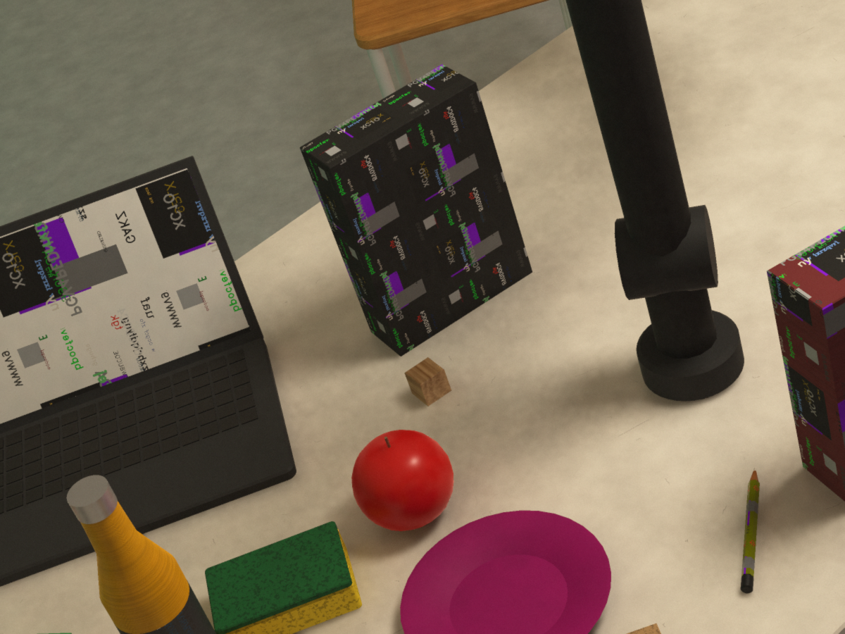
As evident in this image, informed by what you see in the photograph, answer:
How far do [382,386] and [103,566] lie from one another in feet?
1.34

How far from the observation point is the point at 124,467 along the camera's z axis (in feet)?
4.77

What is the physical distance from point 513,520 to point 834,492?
0.813 feet

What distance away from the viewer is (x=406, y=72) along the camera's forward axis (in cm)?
347.0

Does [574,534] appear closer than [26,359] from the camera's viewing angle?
Yes

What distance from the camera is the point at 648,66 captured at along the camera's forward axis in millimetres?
1144

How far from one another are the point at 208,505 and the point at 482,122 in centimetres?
41.6

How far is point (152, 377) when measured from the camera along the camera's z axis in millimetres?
1551

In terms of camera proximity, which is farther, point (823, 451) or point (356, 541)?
point (356, 541)

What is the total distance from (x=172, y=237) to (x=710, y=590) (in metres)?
0.64

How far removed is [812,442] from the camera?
1202mm

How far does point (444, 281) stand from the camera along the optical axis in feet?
4.85

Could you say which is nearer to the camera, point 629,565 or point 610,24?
point 610,24

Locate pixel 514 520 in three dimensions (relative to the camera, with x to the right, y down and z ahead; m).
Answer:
(0.073, 0.161, 1.264)

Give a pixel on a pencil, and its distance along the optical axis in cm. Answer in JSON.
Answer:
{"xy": [750, 534], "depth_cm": 119.3}

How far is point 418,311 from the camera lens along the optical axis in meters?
1.48

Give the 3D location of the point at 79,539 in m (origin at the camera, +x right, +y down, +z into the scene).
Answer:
(-0.301, 0.195, 1.396)

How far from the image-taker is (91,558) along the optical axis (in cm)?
139.1

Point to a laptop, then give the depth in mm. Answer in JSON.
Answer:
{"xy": [128, 367], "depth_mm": 1547}
